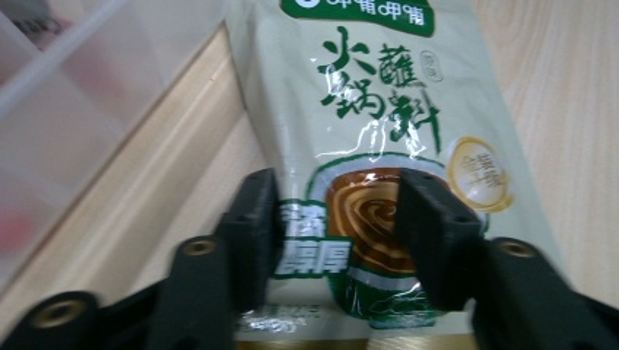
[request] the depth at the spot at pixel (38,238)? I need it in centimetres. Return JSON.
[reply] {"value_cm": 10}
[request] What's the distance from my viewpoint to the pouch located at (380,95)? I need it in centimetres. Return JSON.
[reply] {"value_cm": 10}
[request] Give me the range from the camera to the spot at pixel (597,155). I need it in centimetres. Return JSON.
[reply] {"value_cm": 14}
